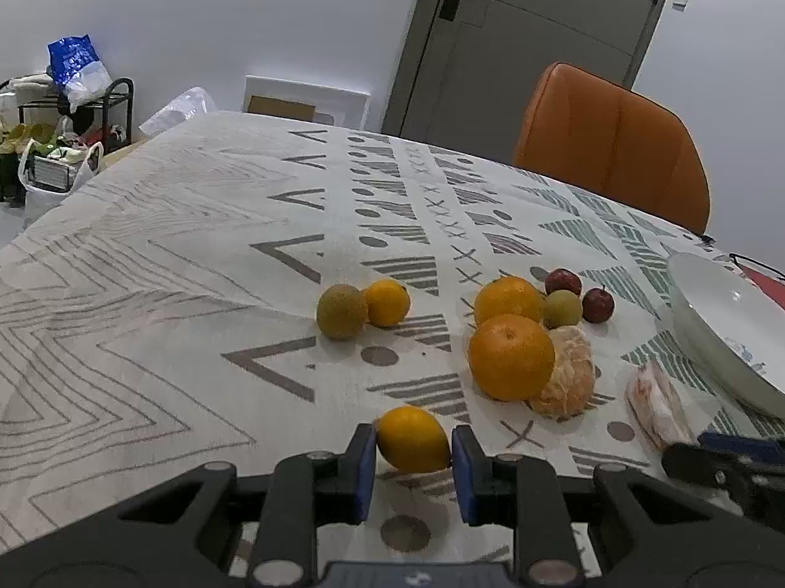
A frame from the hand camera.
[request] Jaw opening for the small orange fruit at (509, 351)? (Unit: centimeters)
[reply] 4.2 cm, roughly.
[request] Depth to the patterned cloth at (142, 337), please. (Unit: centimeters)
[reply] Roughly 18.8 cm from the viewpoint.
